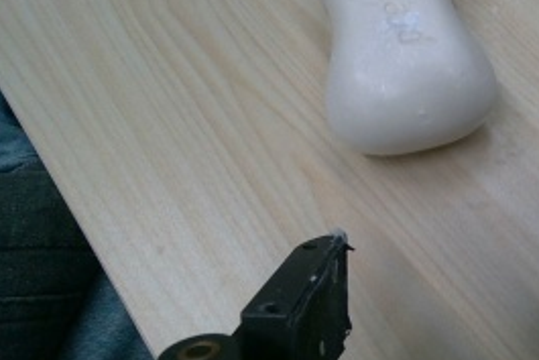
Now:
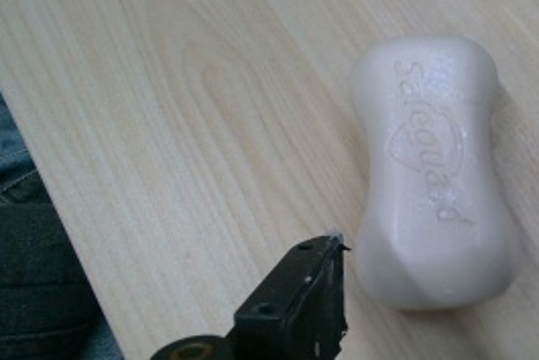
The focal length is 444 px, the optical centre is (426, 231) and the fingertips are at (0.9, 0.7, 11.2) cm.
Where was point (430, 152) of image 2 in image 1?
out of view
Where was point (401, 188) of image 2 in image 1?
[361, 21]
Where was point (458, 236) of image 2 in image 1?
[422, 53]
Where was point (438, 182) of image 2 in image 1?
[397, 10]
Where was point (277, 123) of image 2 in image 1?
[243, 30]
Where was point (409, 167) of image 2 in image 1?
[367, 3]
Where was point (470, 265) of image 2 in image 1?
[438, 77]
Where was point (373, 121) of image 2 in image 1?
out of view
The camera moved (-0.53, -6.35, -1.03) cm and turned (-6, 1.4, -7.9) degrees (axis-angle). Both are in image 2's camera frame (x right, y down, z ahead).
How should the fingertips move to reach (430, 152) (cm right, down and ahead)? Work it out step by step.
Match in image 1: out of view, so can't triangulate
Depth ≈ 13.3 cm
Right of the camera = (x - centre x) · depth / focal length = (430 - 426) · 13.3 / 444 = 0.1 cm
Down from the camera = (y - centre y) · depth / focal length = (152 - 231) · 13.3 / 444 = -2.4 cm
From the fingertips = (right, down, depth) - fingertips = (0.1, -2.4, 13.3) - (0.9, 0.7, 11.2) = (-0.8, -3.1, 2.1) cm
Between the fingers? no
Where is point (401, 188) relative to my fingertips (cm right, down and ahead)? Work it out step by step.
Match in image 1: (361, 21)
Lens distortion: small
Without the rotation = (361, 21) rotated by (6, -1.4, 7.9) degrees = (380, -48)
Disparity in y = -48 - 188 = -236 px
Pixels from centre = -48 - 231 = -279 px
Depth = (focal length · move down - pixels from centre · move ahead) / disparity = (444 · (-6.35) - (-279) · (-1.03)) / (-236) = (-2819.4 - 287.37) / (-236) = -3106.77 / (-236) = 13.2 cm
Right of the camera = (x - centre x) · depth / focal length = (401 - 426) · 13.2 / 444 = -0.7 cm
Down from the camera = (y - centre y) · depth / focal length = (188 - 231) · 13.2 / 444 = -1.3 cm
From the fingertips = (right, down, depth) - fingertips = (-0.7, -1.3, 13.2) - (0.9, 0.7, 11.2) = (-1.6, -2.0, 2.0) cm
Between the fingers? no
